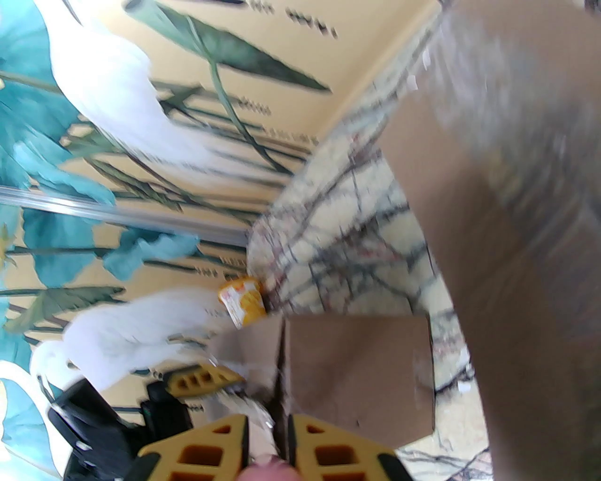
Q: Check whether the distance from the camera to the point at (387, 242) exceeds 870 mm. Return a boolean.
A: False
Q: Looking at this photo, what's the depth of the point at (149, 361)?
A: 683 mm.
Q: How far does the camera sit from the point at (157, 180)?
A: 689 mm.
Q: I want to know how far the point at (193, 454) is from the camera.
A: 63 mm.
